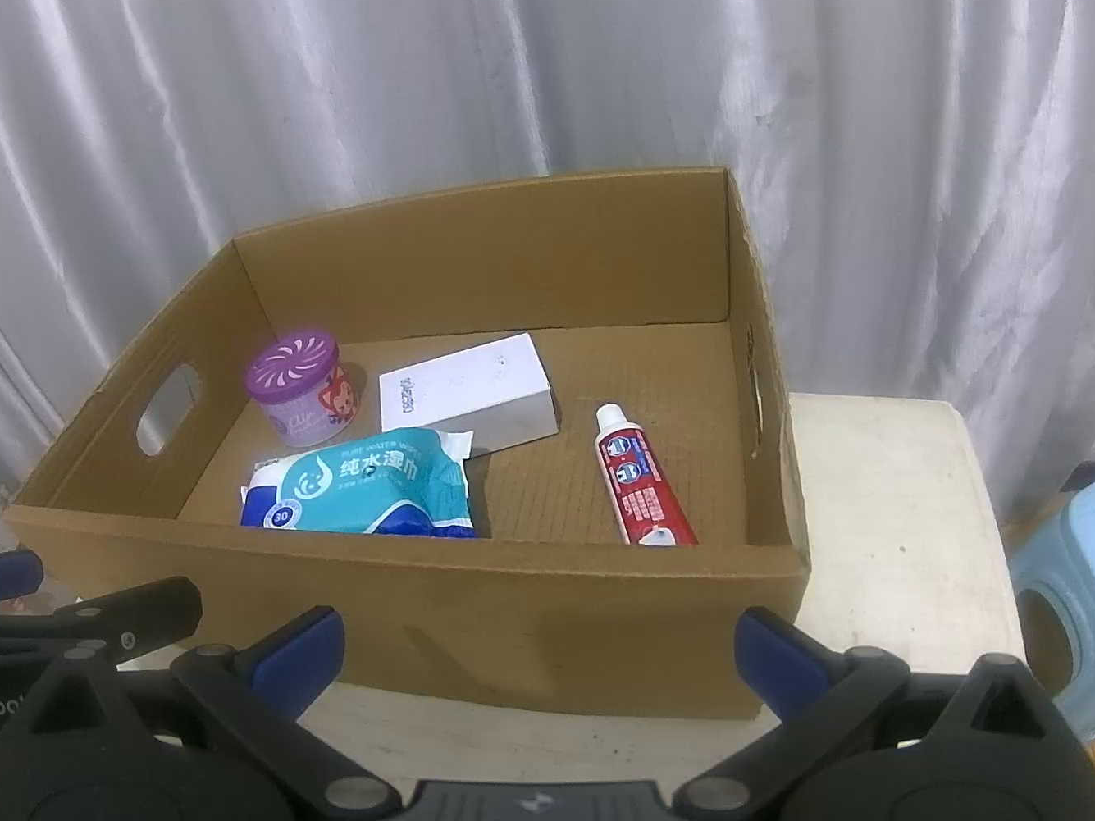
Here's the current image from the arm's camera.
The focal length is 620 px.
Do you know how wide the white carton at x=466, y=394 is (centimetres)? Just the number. 5.7
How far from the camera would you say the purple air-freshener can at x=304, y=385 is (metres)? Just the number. 0.365
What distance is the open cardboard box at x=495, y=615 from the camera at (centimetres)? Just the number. 17.3
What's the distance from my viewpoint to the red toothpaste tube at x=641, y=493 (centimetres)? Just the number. 27.8
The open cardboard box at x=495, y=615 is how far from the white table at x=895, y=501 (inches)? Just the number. 9.1
